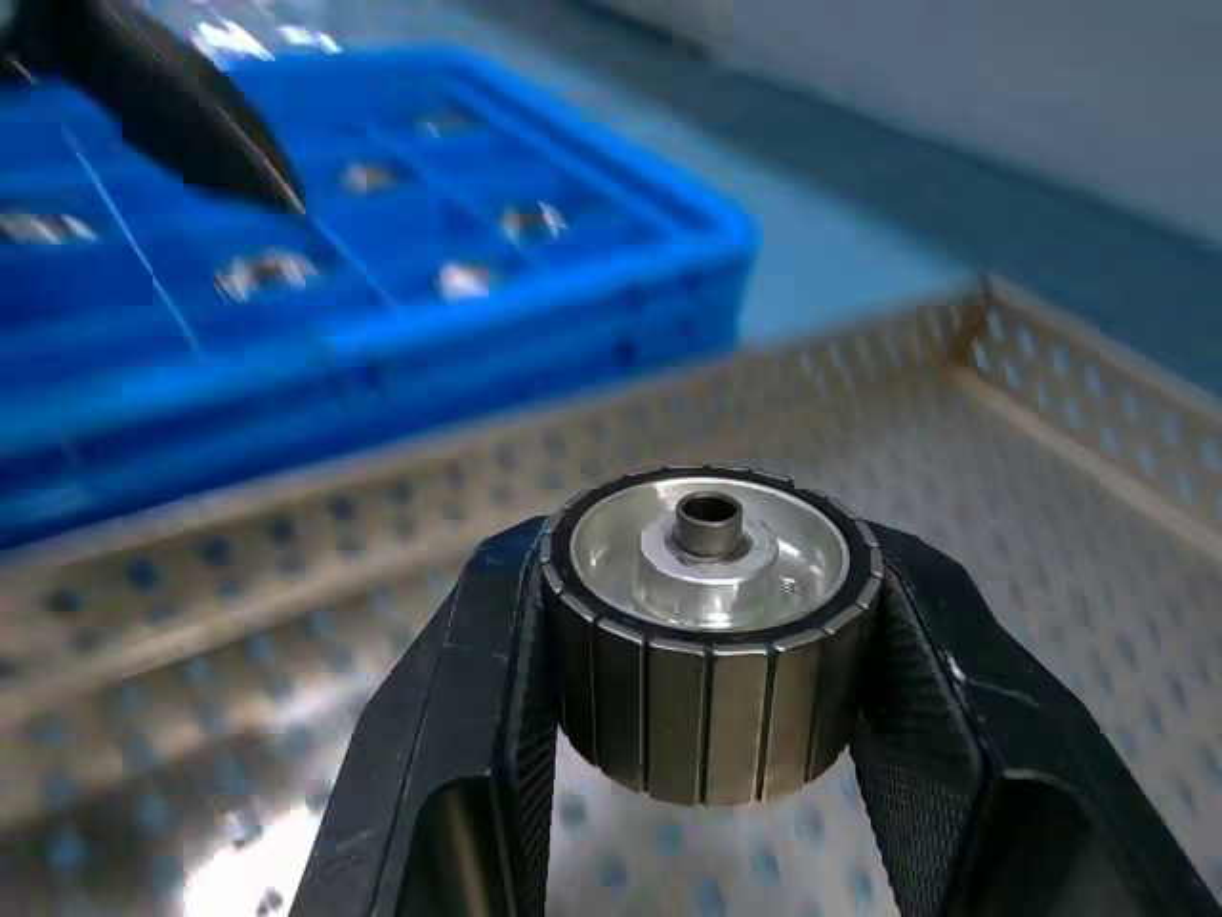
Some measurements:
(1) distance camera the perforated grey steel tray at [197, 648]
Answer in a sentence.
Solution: The camera is separated from the perforated grey steel tray at [197, 648] by 18.3 centimetres.
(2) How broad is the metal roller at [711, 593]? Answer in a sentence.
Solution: Side to side, the width of the metal roller at [711, 593] is about 3.0 centimetres.
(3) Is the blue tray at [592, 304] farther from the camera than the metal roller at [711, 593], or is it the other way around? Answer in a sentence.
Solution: Between the blue tray at [592, 304] and the metal roller at [711, 593], the object deeper in the scene is the blue tray.
